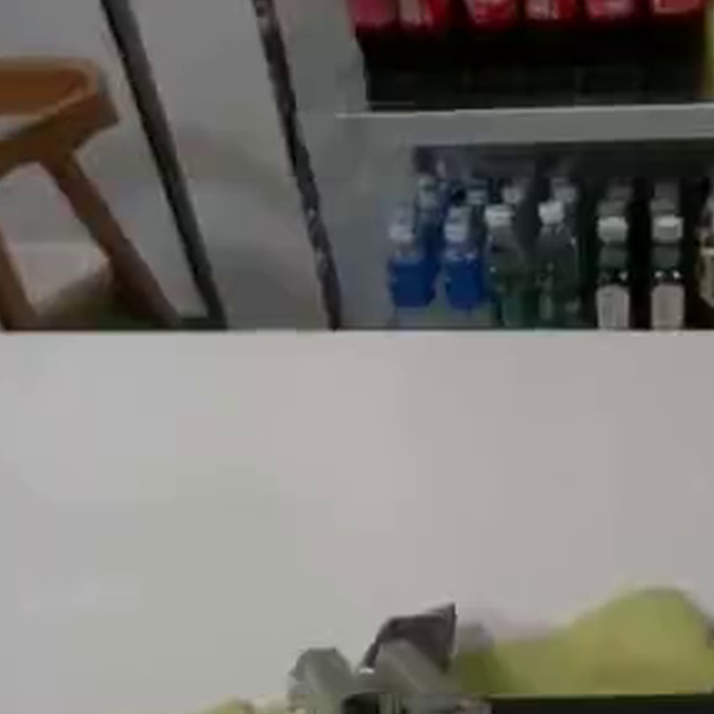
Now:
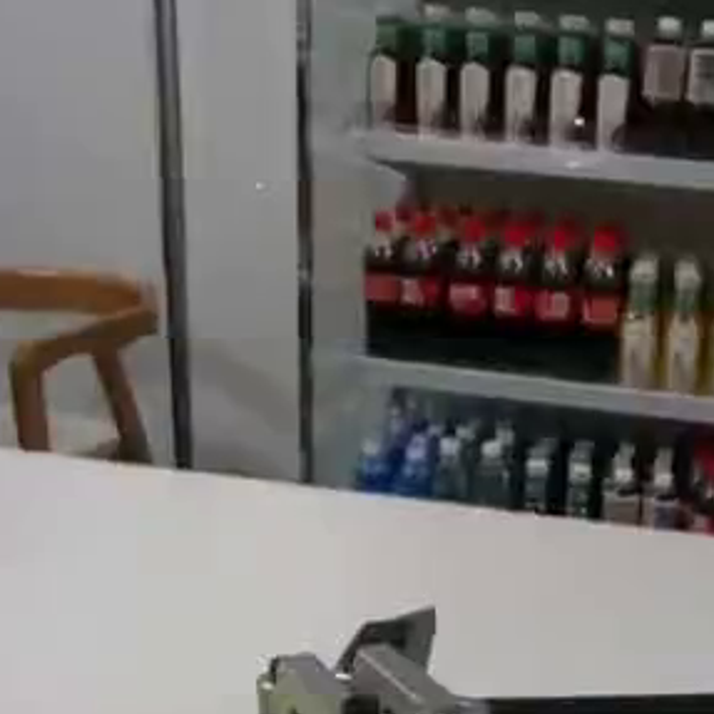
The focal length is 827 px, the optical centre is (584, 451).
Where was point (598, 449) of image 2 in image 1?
[685, 193]
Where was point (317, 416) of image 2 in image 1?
[325, 203]
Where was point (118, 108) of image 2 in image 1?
out of view
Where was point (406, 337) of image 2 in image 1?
[416, 74]
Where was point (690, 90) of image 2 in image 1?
out of view
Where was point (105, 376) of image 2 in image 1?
[67, 188]
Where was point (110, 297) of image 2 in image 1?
[48, 85]
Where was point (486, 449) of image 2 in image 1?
[543, 213]
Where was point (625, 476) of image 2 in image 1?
out of view
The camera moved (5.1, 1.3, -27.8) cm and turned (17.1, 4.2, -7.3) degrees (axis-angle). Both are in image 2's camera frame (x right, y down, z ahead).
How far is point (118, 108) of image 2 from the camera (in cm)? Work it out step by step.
In image 1: out of view, so can't triangulate
Depth ≈ 191.8 cm
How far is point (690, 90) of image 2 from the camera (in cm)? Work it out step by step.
In image 1: out of view, so can't triangulate
Depth ≈ 125.2 cm
